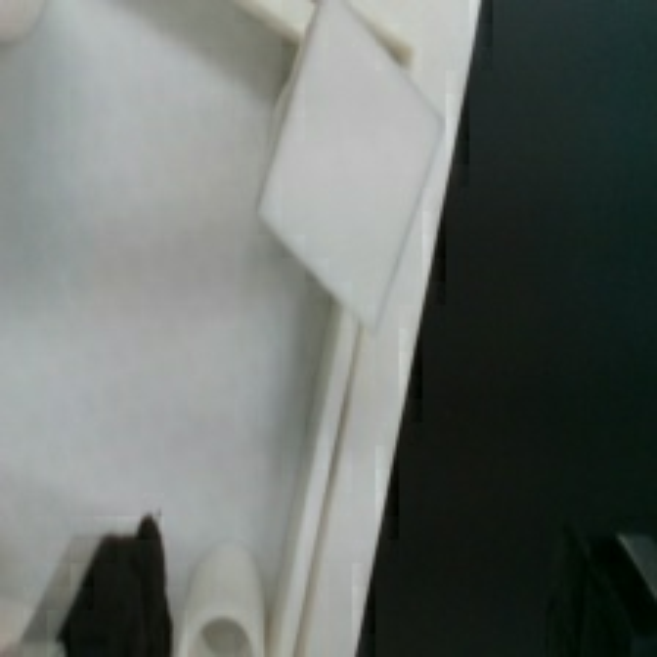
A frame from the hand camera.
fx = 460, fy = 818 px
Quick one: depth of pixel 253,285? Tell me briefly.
The depth of pixel 253,285 is 0.189 m.
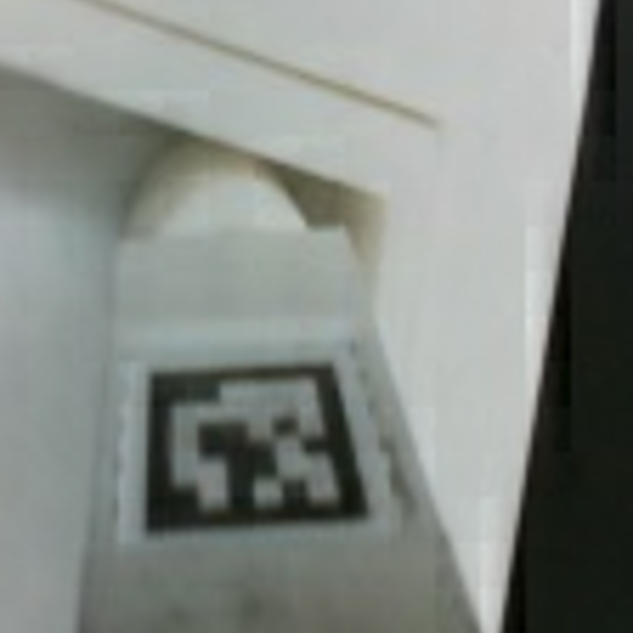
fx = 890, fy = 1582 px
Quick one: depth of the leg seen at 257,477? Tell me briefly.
The depth of the leg seen at 257,477 is 0.080 m.
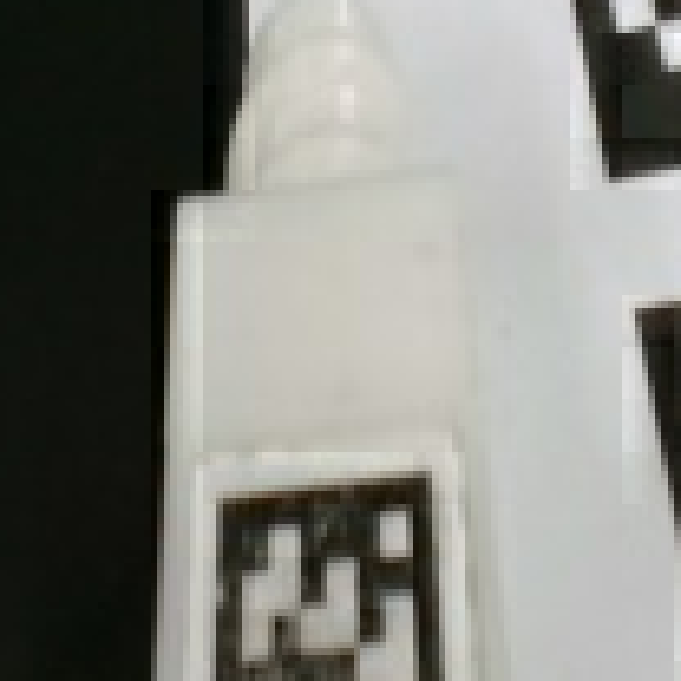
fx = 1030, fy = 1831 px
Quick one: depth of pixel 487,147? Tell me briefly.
The depth of pixel 487,147 is 0.152 m.
